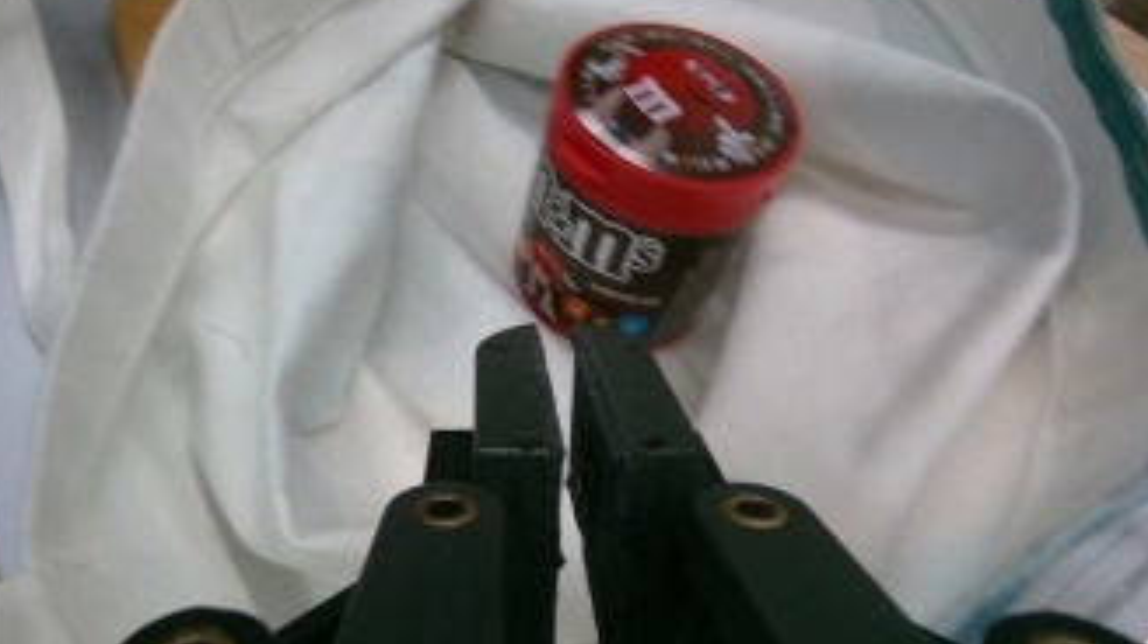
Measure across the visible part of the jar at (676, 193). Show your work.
Real size: about 5.6 cm
Opposite edges: (540, 160), (754, 213)
Size in the image = sqrt((754 - 540)^2 + (213 - 160)^2) = 220 px
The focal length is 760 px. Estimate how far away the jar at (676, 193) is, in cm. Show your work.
Distance = focal length * real size / size in the image = 760 * 5.6 / 220 = 19.3 cm
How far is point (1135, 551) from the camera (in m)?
0.219
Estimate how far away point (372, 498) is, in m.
0.199
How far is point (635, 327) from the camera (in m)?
0.222
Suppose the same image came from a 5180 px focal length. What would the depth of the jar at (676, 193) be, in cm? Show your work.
Distance = focal length * real size / size in the image = 5180 * 5.6 / 220 = 131.9 cm
